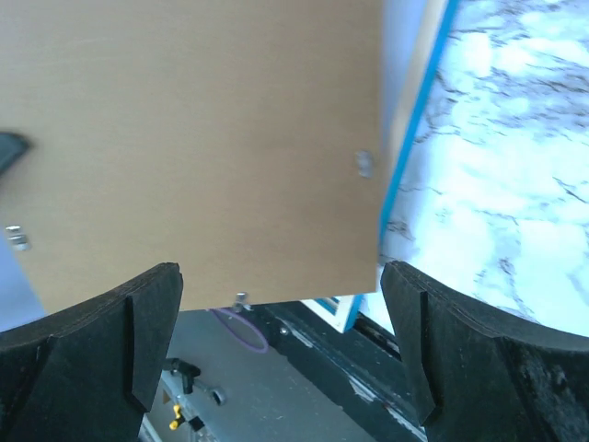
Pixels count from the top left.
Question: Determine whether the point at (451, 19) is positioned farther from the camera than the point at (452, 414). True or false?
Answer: true

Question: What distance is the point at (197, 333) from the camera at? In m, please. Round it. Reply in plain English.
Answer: The estimated depth of the point at (197, 333) from the camera is 0.71 metres.

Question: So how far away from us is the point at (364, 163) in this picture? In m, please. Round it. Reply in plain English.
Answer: From where the picture was taken, the point at (364, 163) is about 0.27 metres away.

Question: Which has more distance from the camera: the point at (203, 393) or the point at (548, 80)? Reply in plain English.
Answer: Seen from the camera, of the point at (548, 80) and the point at (203, 393) the further one is the point at (203, 393).

